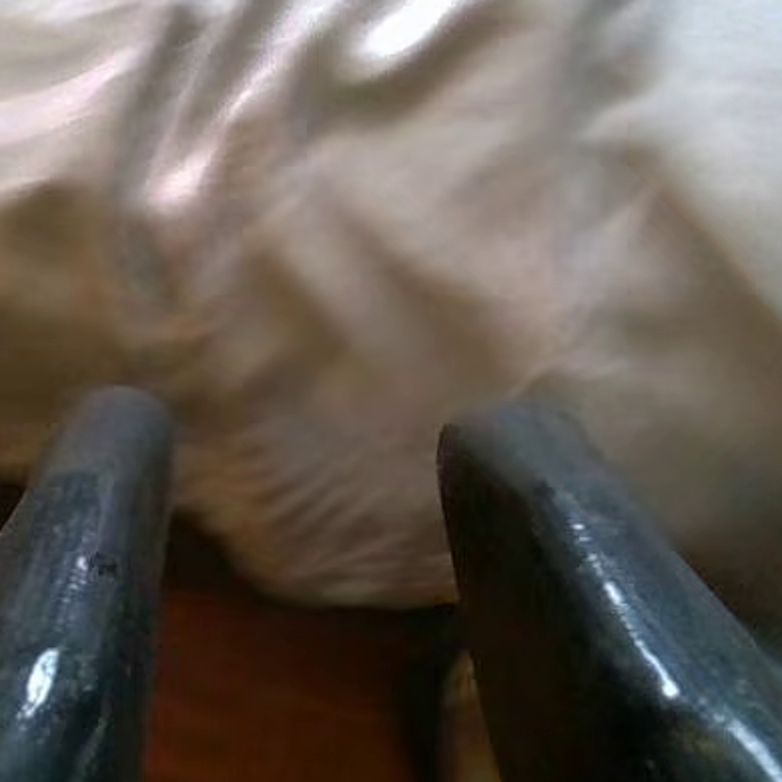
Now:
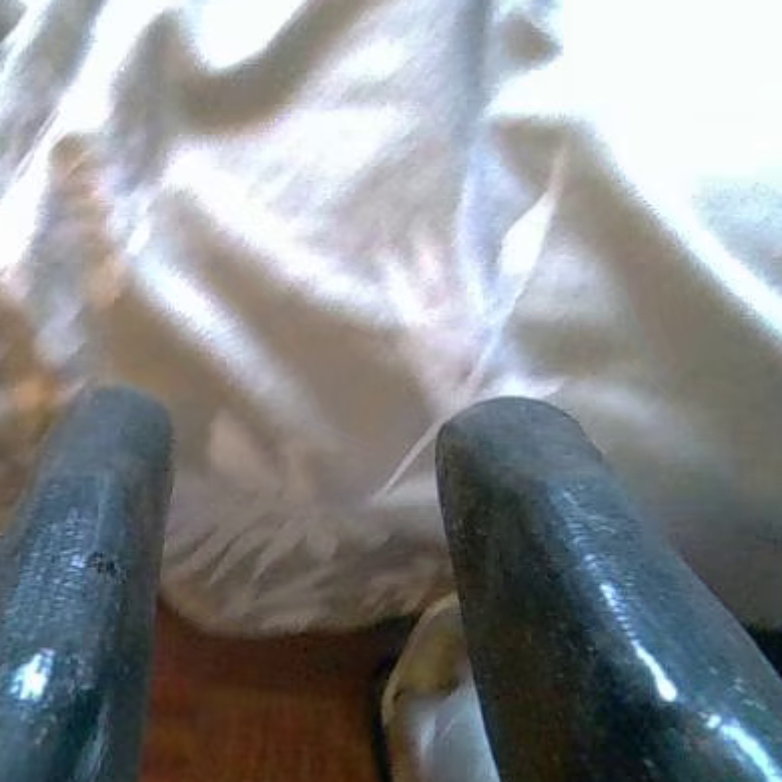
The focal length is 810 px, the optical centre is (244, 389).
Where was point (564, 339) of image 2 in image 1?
[632, 327]
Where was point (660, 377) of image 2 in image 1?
[714, 368]
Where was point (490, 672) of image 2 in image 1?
on the gripper
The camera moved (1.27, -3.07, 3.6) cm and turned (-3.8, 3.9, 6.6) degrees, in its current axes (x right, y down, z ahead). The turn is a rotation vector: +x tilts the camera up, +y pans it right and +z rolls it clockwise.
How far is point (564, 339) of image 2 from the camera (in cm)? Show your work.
In image 1: (632, 327)
Lens distortion: small
Without the rotation = (632, 327) rotated by (3.8, -3.9, -6.6) degrees = (557, 235)
Shift in y = 235 - 339 = -104 px
Pixels from centre = 235 - 389 = -154 px
Depth = (focal length * move down - pixels from centre * move ahead) / shift = (810 * (-3.07) - (-154) * 3.6) / (-104) = (-2486.7 - (-554.4)) / (-104) = -1932.3 / (-104) = 18.6 cm
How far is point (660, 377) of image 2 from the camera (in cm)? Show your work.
In image 1: (714, 368)
Lens distortion: small
Without the rotation = (714, 368) rotated by (3.8, -3.9, -6.6) degrees = (637, 267)
Shift in y = 267 - 377 = -110 px
Pixels from centre = 267 - 389 = -122 px
Depth = (focal length * move down - pixels from centre * move ahead) / shift = (810 * (-3.07) - (-122) * 3.6) / (-110) = (-2486.7 - (-439.2)) / (-110) = -2047.5 / (-110) = 18.6 cm
